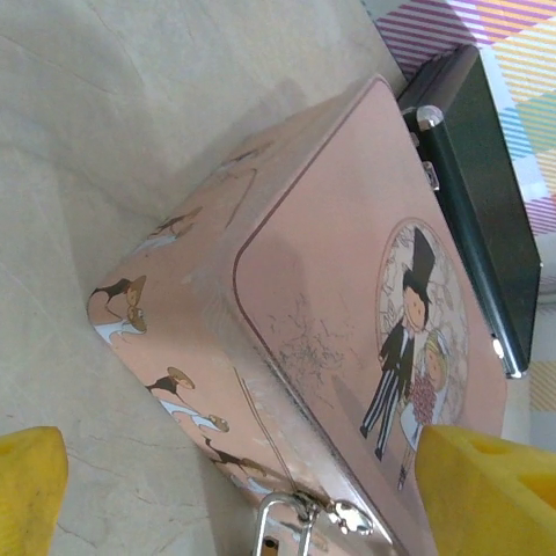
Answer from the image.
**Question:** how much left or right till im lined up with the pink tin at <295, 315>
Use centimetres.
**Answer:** 2.0cm right

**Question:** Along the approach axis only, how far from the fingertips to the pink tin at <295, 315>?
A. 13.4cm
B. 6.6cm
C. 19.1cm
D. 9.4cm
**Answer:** B. 6.6cm

